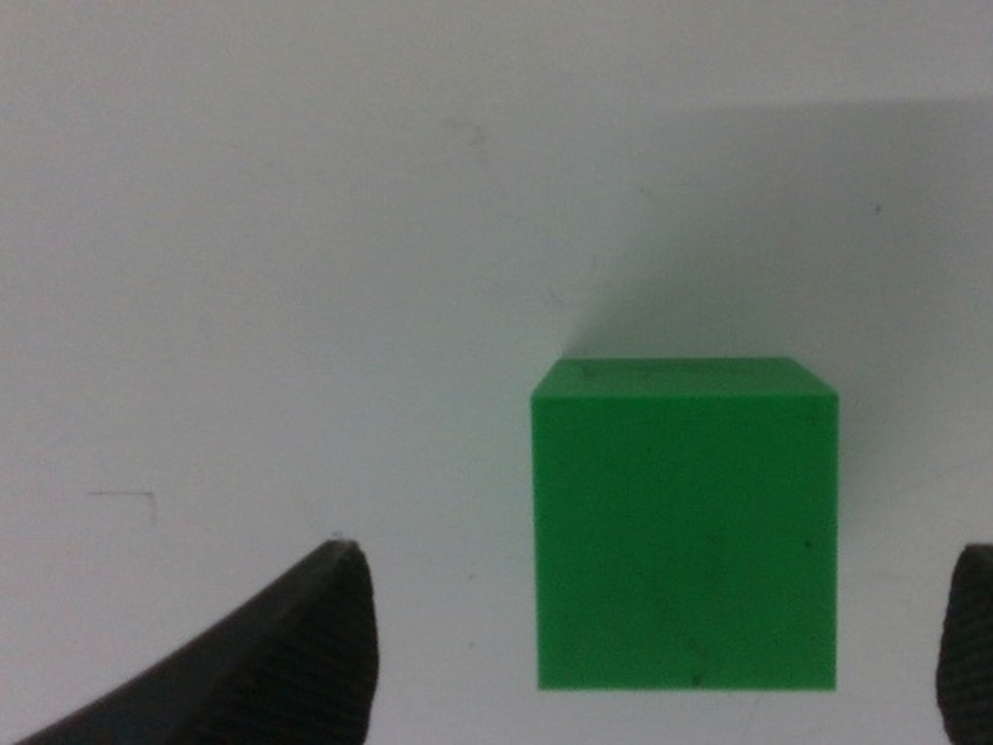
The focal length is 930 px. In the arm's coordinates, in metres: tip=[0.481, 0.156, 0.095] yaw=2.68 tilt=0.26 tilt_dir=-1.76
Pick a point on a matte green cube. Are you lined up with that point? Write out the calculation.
Matte green cube: at (683, 443)
Where the gripper would land: (660, 545)
Gap right in the picture ~ 0.004 m
Gap up in the picture ~ 0.017 m
Picture right, in the arm's axes = (cos(yaw), sin(yaw)) = (cos(2.68), sin(2.68)) = (-0.895, 0.445)
Picture up, in the arm's axes = (-sin(yaw), cos(yaw)) = (-0.445, -0.895)
Move = gap right * picture right + gap up * picture up = 0.004 * (-0.895, 0.445) + 0.017 * (-0.445, -0.895) = (-0.011, -0.013) m
Target = tip + move = (0.481, 0.156) + (-0.011, -0.013) = (0.470, 0.143) m
Length of the move = sqrt((-0.011)**2 + (-0.013)**2) = 0.017 m
Lined up (within 0.02 m)? 0.017 < 0.02, so yes
